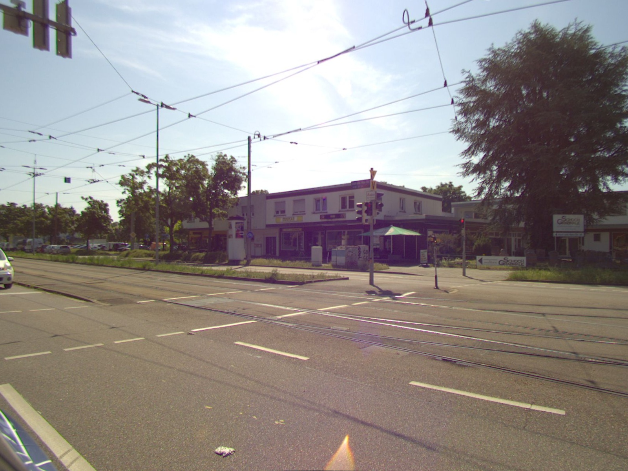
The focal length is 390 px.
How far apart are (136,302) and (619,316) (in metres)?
11.8

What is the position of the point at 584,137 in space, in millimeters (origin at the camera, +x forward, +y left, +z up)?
(26071, -18255, 6438)

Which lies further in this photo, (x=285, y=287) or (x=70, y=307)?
(x=285, y=287)

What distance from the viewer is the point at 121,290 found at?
1406 cm

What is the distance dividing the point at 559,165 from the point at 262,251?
31.1 metres

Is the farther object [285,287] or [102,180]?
[102,180]

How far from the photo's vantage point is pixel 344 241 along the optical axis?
42.1 metres

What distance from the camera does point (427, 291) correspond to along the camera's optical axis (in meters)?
13.3

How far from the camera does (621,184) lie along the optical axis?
2933 centimetres

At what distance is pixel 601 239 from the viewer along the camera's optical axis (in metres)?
41.6

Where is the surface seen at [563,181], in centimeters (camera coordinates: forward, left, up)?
(3023, -1953, 406)

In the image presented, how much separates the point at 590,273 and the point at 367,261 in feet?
42.3

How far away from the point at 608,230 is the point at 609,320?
41.5 meters

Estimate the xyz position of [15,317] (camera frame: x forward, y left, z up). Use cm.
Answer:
(821, 615, -164)

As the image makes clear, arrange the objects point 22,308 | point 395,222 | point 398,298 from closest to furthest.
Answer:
1. point 22,308
2. point 398,298
3. point 395,222

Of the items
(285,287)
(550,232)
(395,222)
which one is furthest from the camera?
(395,222)

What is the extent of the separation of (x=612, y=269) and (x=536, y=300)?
1636cm

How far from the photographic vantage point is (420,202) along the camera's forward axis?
40513 millimetres

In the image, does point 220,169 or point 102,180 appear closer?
point 102,180

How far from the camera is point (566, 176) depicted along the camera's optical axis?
30.5m

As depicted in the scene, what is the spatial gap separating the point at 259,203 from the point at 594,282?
3237 cm

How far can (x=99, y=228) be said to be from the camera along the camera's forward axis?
62085mm

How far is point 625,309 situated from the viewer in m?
9.57
